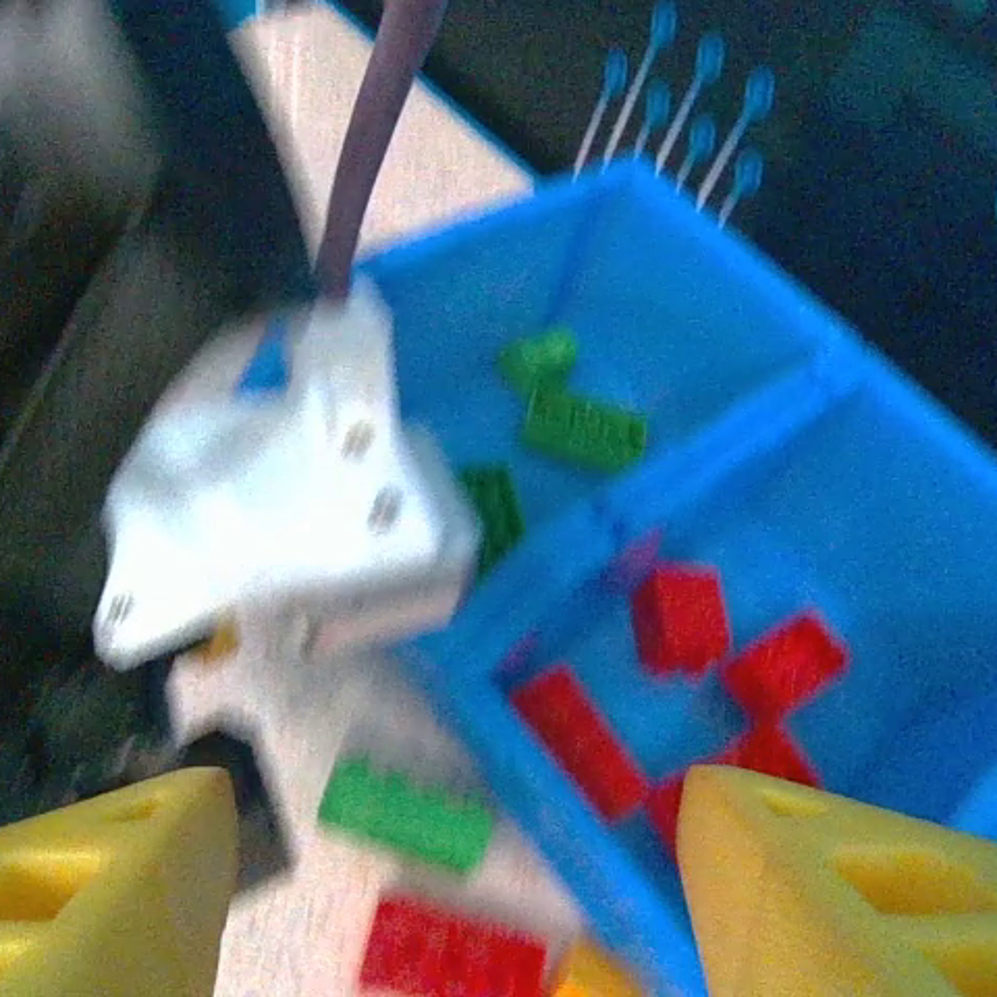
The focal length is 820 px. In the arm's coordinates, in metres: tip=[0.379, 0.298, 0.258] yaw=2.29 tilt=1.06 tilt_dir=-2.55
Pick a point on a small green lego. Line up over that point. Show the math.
Small green lego: at (439, 829)
Going straight down, the gripper lands at: (318, 971)
Offset right in the image ≈ 0.040 m
Offset up in the image ≈ 0.045 m
Image right, in the arm's axes = (cos(yaw), sin(yaw)) = (cos(2.29), sin(2.29)) = (-0.659, 0.752)
Image up, in the arm's axes = (-sin(yaw), cos(yaw)) = (-0.752, -0.659)
Move = offset right · image right + offset up · image up = 0.040 · (-0.659, 0.752) + 0.045 · (-0.752, -0.659) = (-0.060, 0.000) m
New position = tip + move = (0.379, 0.298) + (-0.060, 0.000) = (0.319, 0.298) m
Distance to move = √((-0.060)² + 0.000²) = 0.060 m
Lined up before moving (within 0.02 m)? 0.060 ≥ 0.02, so no
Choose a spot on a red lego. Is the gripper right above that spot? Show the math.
Red lego: at (551, 701)
Going straight down, the gripper lands at: (318, 971)
Offset right in the image ≈ 0.088 m
Offset up in the image ≈ 0.099 m
Image right, in the arm's axes = (cos(yaw), sin(yaw)) = (cos(2.29), sin(2.29)) = (-0.659, 0.752)
Image up, in the arm's axes = (-sin(yaw), cos(yaw)) = (-0.752, -0.659)
Move = offset right · image right + offset up · image up = 0.088 · (-0.659, 0.752) + 0.099 · (-0.752, -0.659) = (-0.132, 0.001) m
New position = tip + move = (0.379, 0.298) + (-0.132, 0.001) = (0.247, 0.299) m
Distance to move = √((-0.132)² + 0.001²) = 0.132 m
Lined up (within 0.02 m)? 0.132 ≥ 0.02, so no
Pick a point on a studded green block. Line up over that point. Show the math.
Studded green block: at (491, 489)
Going straight down, the gripper lands at: (318, 971)
Offset right in the image ≈ 0.065 m
Offset up in the image ≈ 0.202 m
Image right, in the arm's axes = (cos(yaw), sin(yaw)) = (cos(2.29), sin(2.29)) = (-0.659, 0.752)
Image up, in the arm's axes = (-sin(yaw), cos(yaw)) = (-0.752, -0.659)
Move = offset right · image right + offset up · image up = 0.065 · (-0.659, 0.752) + 0.202 · (-0.752, -0.659) = (-0.195, -0.084) m
New position = tip + move = (0.379, 0.298) + (-0.195, -0.084) = (0.184, 0.214) m
Distance to move = √((-0.195)² + (-0.084)²) = 0.212 m
Lined up before moving (within 0.02 m)? 0.212 ≥ 0.02, so no
